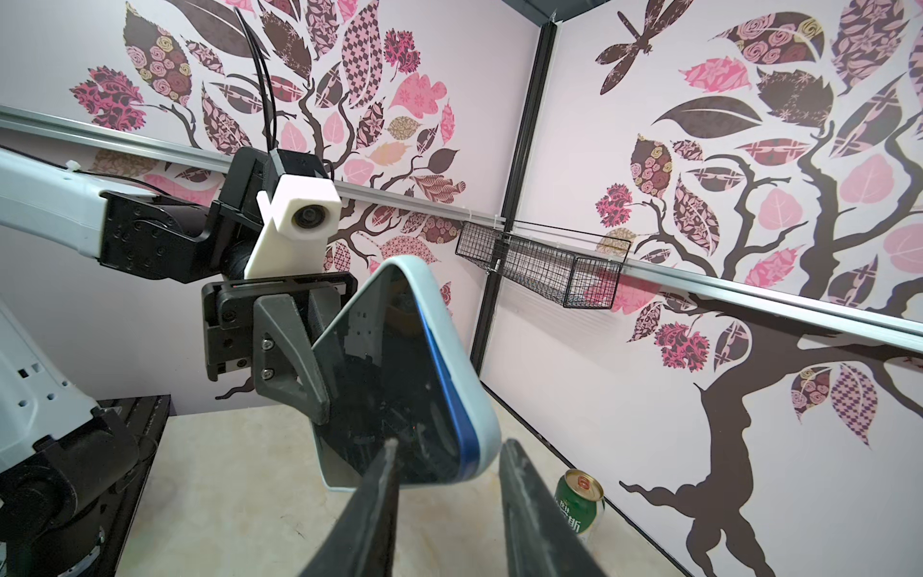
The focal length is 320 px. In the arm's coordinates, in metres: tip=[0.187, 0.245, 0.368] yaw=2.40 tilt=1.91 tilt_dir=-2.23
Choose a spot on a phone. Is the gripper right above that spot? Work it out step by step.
Phone: at (385, 379)
Going straight down, the gripper lands at: (444, 458)
Offset right in the picture ≈ -0.025 m
Offset up in the picture ≈ 0.032 m
Picture right, in the arm's axes = (cos(yaw), sin(yaw)) = (cos(2.40), sin(2.40)) = (-0.737, 0.675)
Picture up, in the arm's axes = (-sin(yaw), cos(yaw)) = (-0.675, -0.737)
Move = offset right × picture right + offset up × picture up = -0.025 × (-0.737, 0.675) + 0.032 × (-0.675, -0.737) = (-0.003, -0.040) m
New position = tip + move = (0.187, 0.245) + (-0.003, -0.040) = (0.184, 0.205) m
Length of the move = √((-0.003)² + (-0.040)²) = 0.040 m
Lined up (within 0.02 m)? 0.040 ≥ 0.02, so no
